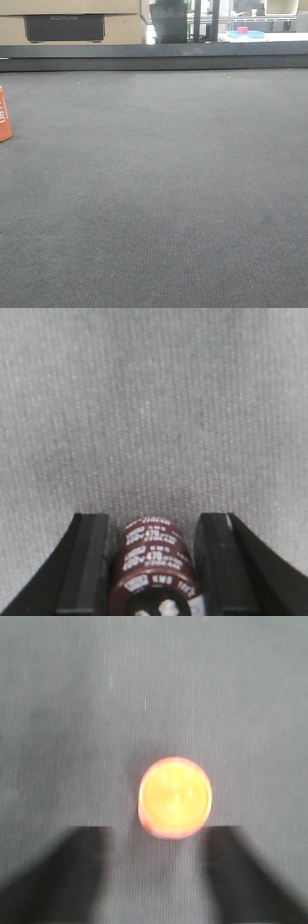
How much distance separates the camera from the spot at (14, 733), in millimetres? Roughly is fine. Number only.

275

Distance from camera: which is greater, the orange cylinder at (175, 797) or the spot at (176, 893)?

spot at (176, 893)

Depth to the spot at (199, 877), please. Use millimetres. Roughly is fine. Number only.

261

